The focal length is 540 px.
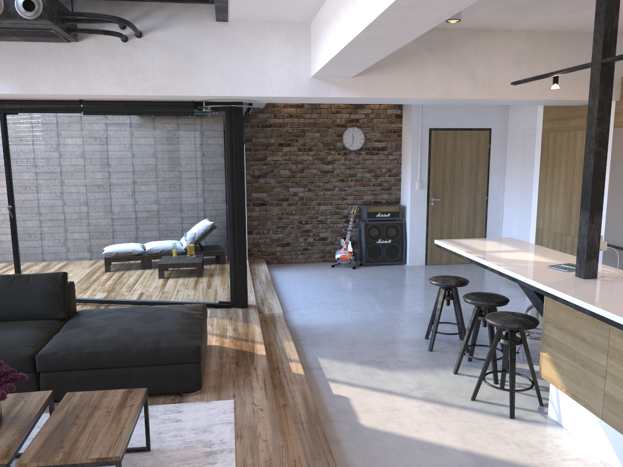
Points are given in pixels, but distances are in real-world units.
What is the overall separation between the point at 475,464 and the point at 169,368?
194 centimetres

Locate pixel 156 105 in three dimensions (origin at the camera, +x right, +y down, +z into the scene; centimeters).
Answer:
(-144, -127, 501)

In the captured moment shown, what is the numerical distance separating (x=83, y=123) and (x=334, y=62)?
2.88 meters

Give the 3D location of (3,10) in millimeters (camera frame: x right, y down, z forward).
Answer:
(-2090, -1576, 3666)

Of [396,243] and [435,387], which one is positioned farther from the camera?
[396,243]

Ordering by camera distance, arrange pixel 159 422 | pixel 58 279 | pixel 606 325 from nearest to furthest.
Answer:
pixel 606 325, pixel 159 422, pixel 58 279

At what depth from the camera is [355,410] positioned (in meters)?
3.74

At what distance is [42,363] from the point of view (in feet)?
10.9

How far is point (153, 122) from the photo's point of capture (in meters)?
5.36

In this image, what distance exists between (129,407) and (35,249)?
3859mm

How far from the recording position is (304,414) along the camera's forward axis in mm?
3472

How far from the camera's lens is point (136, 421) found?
8.28ft

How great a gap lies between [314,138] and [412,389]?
17.0ft

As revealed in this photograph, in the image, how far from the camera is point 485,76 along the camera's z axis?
4.98 metres

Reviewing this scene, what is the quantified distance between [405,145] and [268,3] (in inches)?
189

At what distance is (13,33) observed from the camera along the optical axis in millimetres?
4060

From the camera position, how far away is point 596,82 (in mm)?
3478

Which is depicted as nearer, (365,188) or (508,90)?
(508,90)

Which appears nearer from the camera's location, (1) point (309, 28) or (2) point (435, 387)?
(2) point (435, 387)

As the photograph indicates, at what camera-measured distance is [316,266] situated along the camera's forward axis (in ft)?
27.8

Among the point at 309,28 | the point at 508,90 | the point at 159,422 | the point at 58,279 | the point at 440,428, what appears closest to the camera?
the point at 159,422

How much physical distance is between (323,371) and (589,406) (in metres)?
2.00

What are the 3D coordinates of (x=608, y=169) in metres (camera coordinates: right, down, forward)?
(2.98, -0.72, 5.42)
